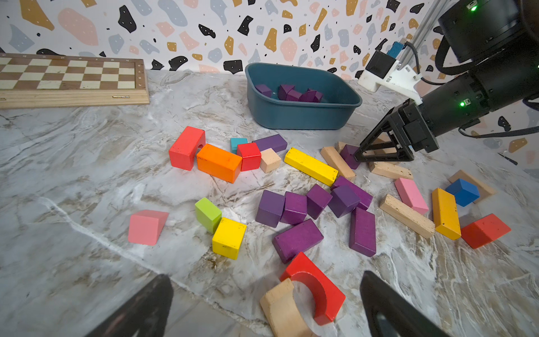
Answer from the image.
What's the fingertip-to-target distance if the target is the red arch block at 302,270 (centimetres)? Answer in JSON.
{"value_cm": 11}
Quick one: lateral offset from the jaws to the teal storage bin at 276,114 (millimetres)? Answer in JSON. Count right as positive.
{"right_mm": 18}
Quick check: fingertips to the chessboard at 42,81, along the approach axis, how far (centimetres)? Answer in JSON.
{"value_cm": 25}
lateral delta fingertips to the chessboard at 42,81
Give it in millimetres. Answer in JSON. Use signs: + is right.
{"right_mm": -337}
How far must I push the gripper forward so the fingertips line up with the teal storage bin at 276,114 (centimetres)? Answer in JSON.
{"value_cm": 30}
